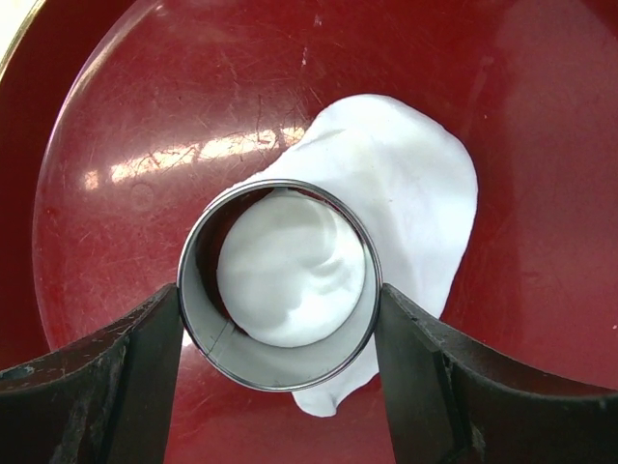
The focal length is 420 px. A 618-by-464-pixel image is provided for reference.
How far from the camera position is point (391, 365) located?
0.121 m

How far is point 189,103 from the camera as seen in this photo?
162 millimetres

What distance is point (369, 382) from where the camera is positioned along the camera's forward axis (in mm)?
179

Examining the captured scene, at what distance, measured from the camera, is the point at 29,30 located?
0.137 metres

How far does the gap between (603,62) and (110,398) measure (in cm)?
19.7

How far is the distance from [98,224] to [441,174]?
0.138 meters

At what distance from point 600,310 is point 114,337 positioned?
0.184 meters

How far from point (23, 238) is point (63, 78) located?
0.066 metres

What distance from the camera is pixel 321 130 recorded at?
159 millimetres

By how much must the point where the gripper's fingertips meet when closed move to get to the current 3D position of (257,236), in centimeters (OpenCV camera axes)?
(-1.1, -2.0, 1.6)

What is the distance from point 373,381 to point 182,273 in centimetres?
9.4

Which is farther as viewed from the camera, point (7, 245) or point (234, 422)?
point (234, 422)

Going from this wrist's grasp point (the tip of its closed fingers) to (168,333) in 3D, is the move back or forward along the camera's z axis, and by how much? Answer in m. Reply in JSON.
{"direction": "back", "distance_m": 0.034}

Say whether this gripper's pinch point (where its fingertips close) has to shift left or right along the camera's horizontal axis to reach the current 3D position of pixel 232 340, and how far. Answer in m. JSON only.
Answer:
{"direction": "left", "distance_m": 0.021}

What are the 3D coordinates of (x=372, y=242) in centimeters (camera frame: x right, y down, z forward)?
(2.4, 0.4, 16.2)

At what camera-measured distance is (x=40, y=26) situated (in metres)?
0.139

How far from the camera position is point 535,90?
0.163 m

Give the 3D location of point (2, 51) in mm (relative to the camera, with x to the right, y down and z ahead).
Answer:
(-124, -73, 163)

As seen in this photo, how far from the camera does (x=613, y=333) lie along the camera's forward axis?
0.176 metres

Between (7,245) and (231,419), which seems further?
(231,419)

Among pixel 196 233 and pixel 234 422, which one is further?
pixel 234 422

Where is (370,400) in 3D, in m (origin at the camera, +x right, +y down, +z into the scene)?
(0.026, 0.073, 0.180)

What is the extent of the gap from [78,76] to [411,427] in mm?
169

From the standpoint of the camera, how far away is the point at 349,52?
0.161m

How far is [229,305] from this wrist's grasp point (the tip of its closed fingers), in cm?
3.2
